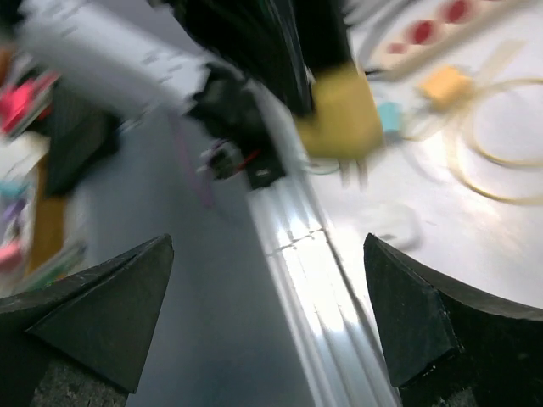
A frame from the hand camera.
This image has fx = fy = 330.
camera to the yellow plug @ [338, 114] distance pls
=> ~5.9 inches
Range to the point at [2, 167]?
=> ~50.0 inches
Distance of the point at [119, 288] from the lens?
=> ~4.0 inches
